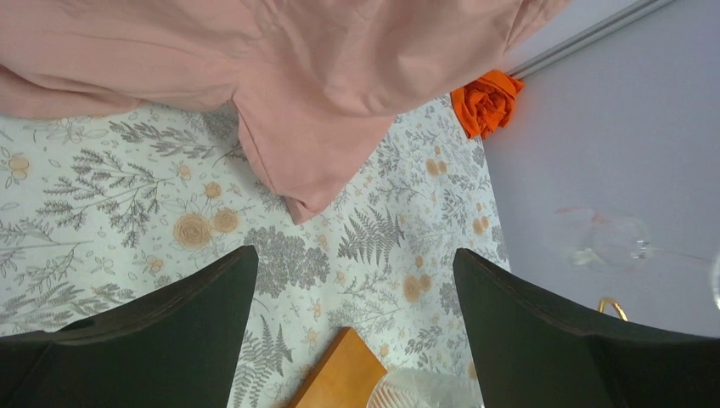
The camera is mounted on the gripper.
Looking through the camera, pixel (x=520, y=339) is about 8.8 centimeters away.
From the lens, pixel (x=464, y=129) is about 90.0 centimeters away.
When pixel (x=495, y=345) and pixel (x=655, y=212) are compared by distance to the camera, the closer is pixel (x=495, y=345).
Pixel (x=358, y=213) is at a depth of 58.5 centimeters.
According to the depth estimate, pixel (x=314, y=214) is 50.1 centimeters from the camera.
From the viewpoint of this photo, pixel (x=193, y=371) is 9.3 centimeters away.
